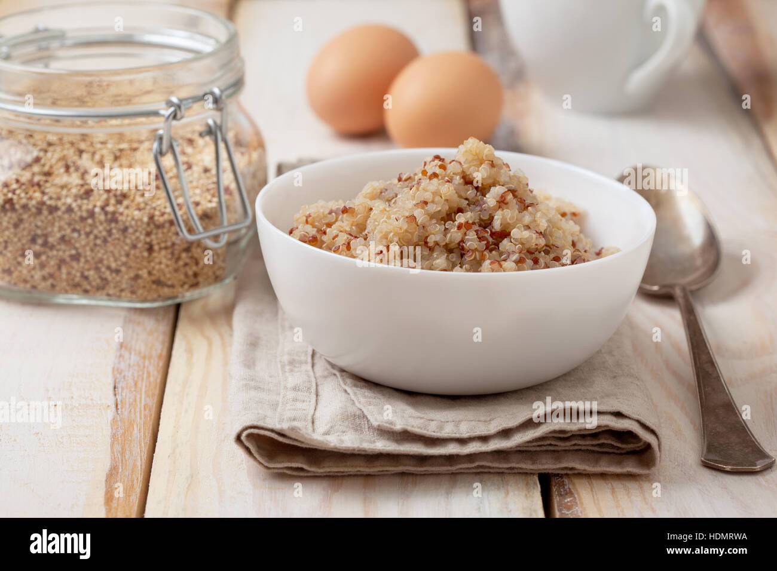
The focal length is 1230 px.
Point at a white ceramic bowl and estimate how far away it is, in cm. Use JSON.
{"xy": [455, 304], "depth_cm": 38.0}
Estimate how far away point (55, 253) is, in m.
0.469
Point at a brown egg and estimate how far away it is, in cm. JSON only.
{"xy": [443, 101], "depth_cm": 58.6}
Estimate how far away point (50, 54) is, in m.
0.542
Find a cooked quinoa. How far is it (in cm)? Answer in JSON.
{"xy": [452, 219], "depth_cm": 40.4}
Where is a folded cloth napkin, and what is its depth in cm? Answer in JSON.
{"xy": [425, 426], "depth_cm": 39.0}
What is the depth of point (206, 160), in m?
0.493
